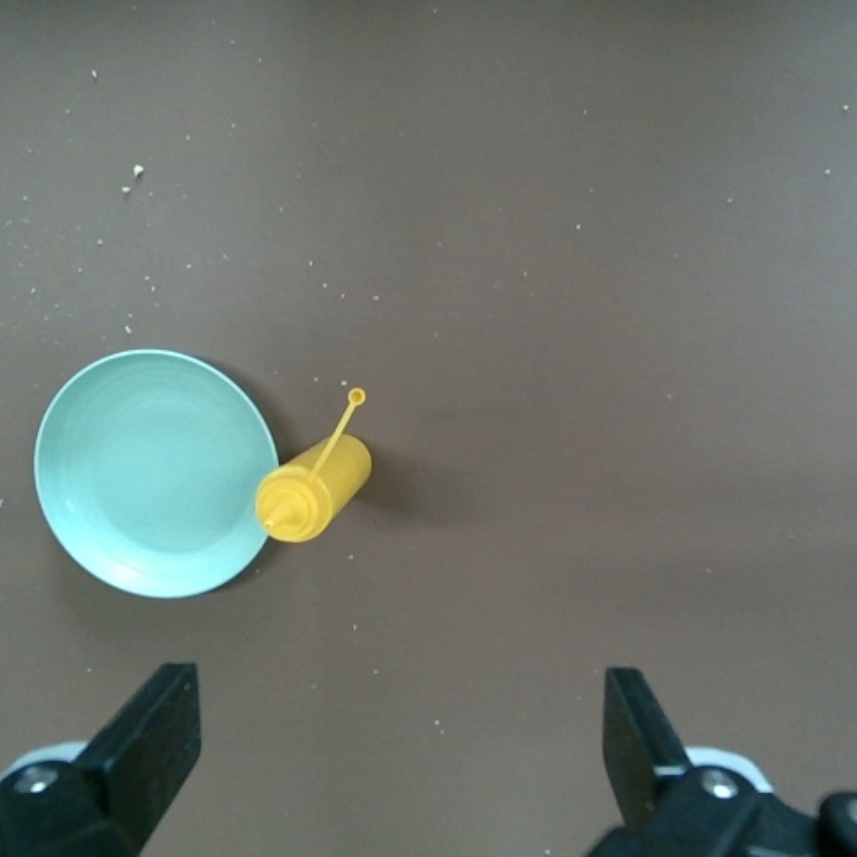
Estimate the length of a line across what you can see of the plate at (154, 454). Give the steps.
Actual span ~ 19.7 cm
Edges: (133, 591), (173, 352)
Span in the image = sqrt((173 - 133)**2 + (591 - 352)**2) = 242 px
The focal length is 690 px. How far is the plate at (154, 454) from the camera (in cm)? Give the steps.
Depth = focal length * actual span / span in the image = 690 * 19.7 / 242 = 56.2 cm
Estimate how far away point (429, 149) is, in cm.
51.9
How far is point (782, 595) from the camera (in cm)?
55.2
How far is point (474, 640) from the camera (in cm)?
57.1
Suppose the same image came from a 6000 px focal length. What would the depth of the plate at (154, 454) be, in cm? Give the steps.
Depth = focal length * actual span / span in the image = 6000 * 19.7 / 242 = 488.4 cm
